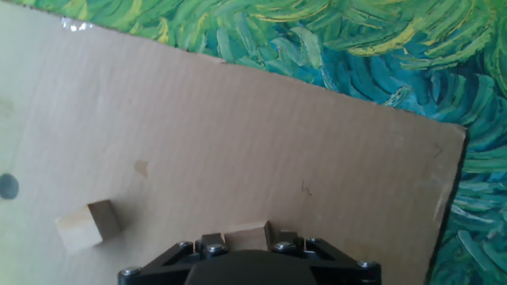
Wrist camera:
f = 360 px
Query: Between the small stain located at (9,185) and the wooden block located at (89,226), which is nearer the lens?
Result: It's the wooden block.
